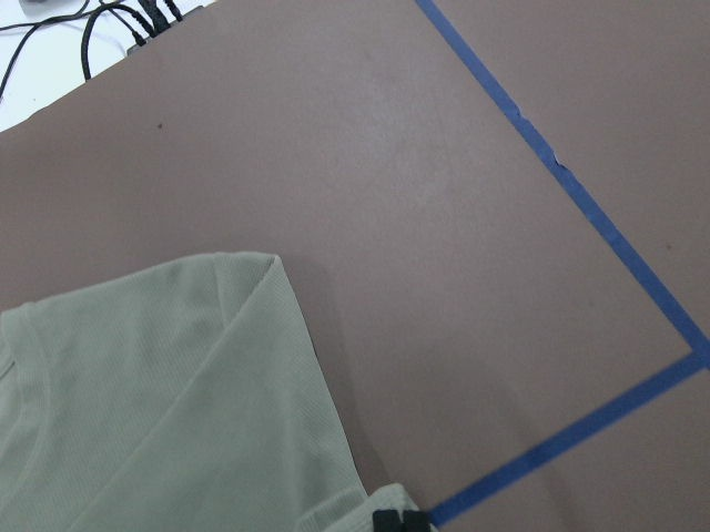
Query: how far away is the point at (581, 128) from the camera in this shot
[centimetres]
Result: ~32.3 cm
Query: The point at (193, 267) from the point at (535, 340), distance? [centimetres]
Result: ~21.7 cm
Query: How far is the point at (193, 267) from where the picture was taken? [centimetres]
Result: ~33.7 cm
